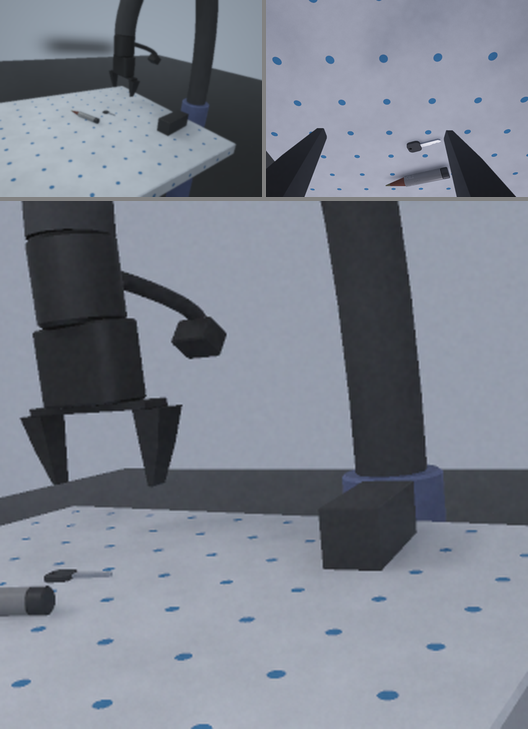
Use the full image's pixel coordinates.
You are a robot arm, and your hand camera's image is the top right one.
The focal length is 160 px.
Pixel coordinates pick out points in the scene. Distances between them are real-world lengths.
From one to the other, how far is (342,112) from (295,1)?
11.0cm

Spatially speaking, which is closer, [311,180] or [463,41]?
[463,41]

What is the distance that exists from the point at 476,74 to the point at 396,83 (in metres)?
0.078

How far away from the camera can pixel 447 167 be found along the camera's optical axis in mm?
252

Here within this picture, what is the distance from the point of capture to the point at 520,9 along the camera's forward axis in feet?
0.407

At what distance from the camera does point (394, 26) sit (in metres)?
0.132

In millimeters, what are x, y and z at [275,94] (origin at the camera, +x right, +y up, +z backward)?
(-129, 4, -172)

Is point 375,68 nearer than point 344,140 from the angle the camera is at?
Yes

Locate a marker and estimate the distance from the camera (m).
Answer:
(422, 178), 0.247 m

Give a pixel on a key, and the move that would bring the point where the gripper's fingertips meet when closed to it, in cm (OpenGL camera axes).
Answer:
(418,145), offset (3.9, -3.3, -7.8)

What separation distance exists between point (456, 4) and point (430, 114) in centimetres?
11.1

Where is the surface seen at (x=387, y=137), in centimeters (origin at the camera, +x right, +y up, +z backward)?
(-1.3, -5.0, -21.1)

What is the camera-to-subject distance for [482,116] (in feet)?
0.621

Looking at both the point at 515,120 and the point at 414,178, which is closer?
the point at 515,120

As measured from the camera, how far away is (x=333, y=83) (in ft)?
0.538

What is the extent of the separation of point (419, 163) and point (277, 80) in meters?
0.209

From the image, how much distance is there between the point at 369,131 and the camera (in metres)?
0.205

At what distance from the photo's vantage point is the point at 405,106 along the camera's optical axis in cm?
18.1

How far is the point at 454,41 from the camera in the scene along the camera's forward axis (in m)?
0.138
